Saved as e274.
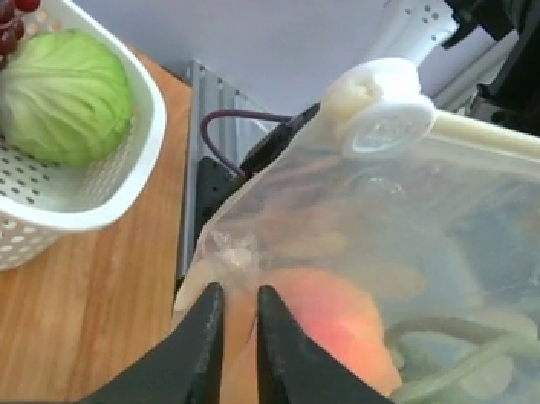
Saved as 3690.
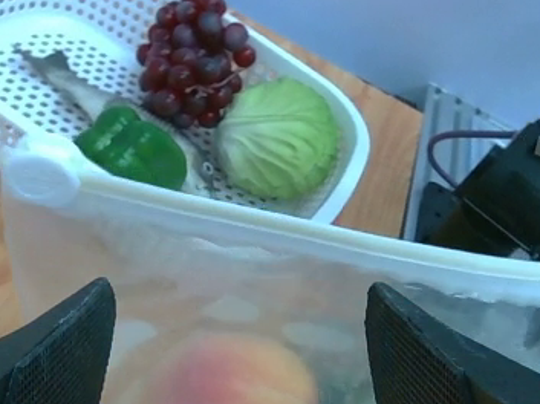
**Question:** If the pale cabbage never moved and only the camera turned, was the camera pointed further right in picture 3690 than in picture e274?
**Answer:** no

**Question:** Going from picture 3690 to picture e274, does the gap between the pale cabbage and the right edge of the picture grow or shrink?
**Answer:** grow

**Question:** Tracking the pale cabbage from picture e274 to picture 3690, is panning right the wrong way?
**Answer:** no

